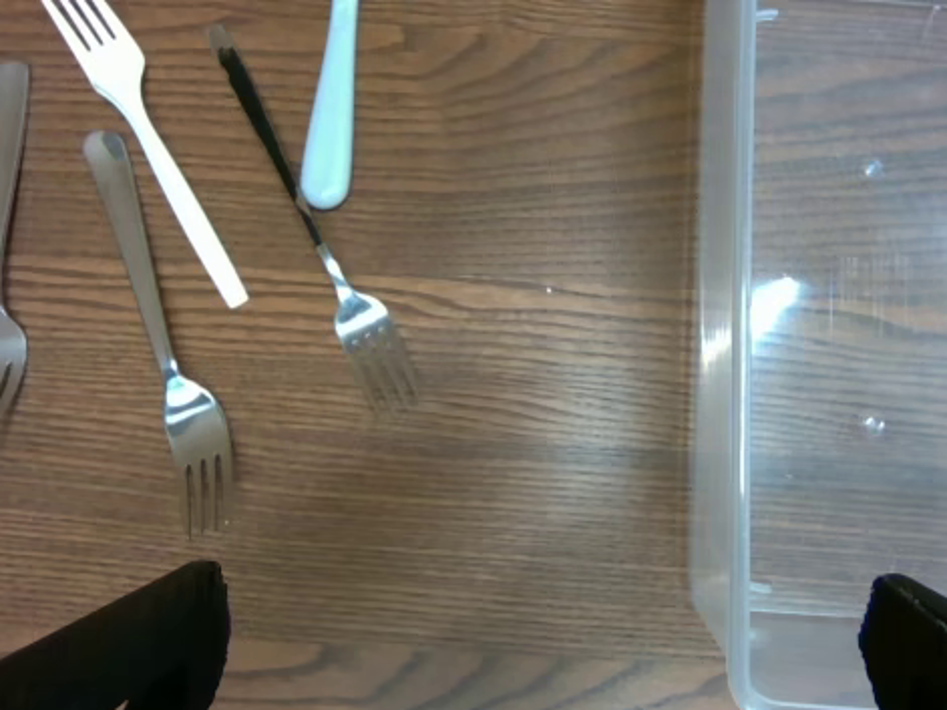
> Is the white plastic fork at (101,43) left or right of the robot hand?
left
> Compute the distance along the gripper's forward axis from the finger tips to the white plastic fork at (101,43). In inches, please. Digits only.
10.4
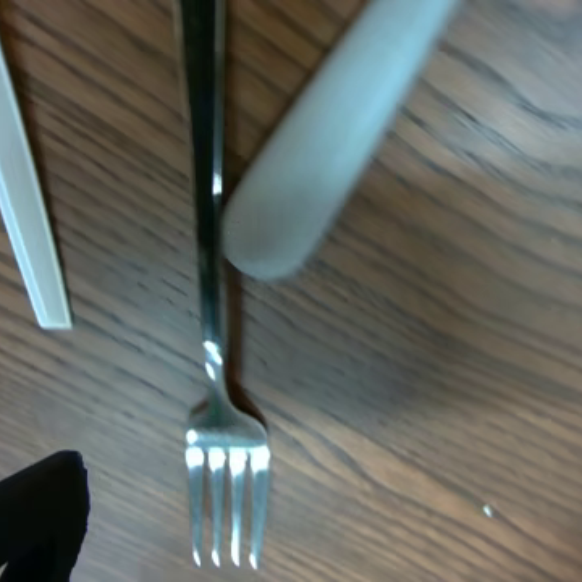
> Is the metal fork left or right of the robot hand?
left
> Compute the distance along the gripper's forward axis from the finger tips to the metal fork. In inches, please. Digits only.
1.9
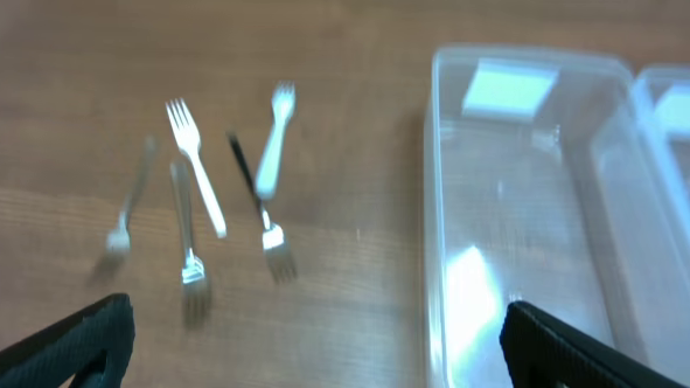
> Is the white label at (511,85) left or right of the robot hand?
right
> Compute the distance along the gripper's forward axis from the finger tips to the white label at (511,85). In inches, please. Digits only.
13.1
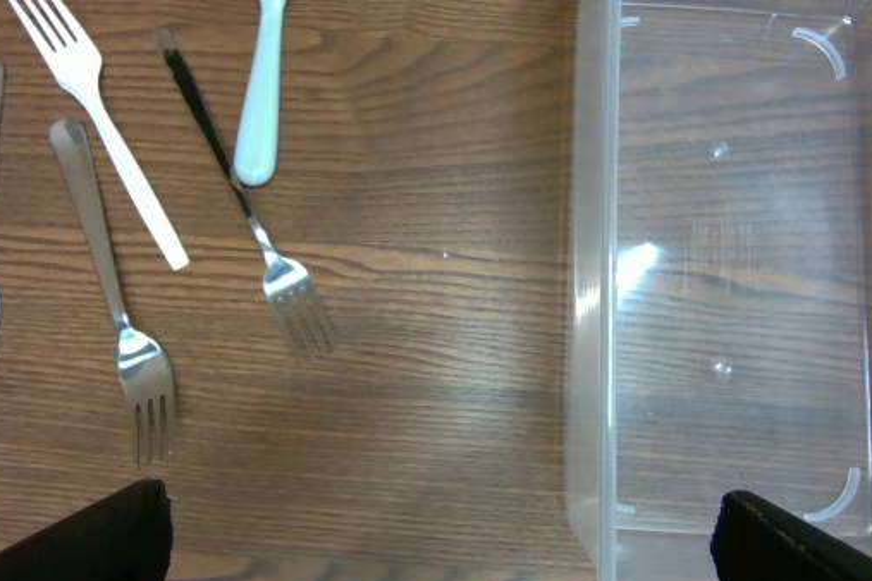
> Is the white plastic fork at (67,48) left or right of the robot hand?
left
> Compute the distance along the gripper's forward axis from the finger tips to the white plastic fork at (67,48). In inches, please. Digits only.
10.4
